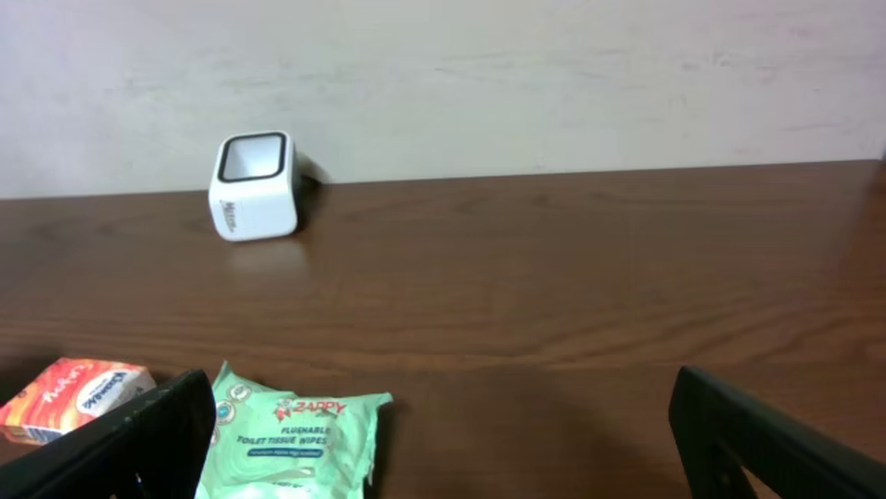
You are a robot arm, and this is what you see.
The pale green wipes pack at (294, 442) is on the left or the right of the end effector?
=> left
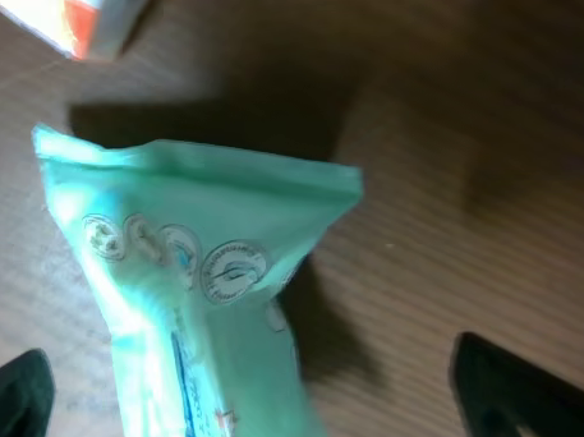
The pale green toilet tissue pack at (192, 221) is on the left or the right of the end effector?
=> left
